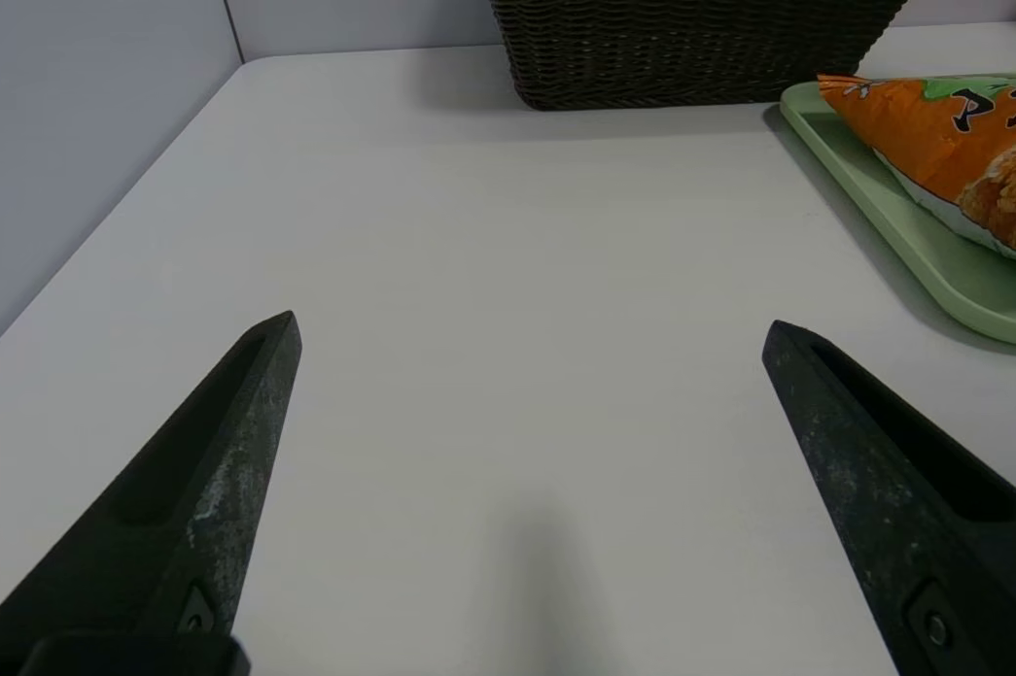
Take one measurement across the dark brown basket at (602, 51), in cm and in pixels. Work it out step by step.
True span ≈ 23.7 cm
Opposite edges: (508, 54), (863, 54)
Apparent span = 863 - 508 = 355 px
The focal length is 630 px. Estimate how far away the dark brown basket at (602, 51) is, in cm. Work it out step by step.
Distance from the camera = focal length * true span / apparent span = 630 * 23.7 / 355 = 42.1 cm
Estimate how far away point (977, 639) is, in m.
0.070
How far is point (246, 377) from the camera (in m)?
0.101
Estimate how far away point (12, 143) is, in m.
0.321
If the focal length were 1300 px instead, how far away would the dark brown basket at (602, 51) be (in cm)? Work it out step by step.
Distance from the camera = focal length * true span / apparent span = 1300 * 23.7 / 355 = 86.8 cm
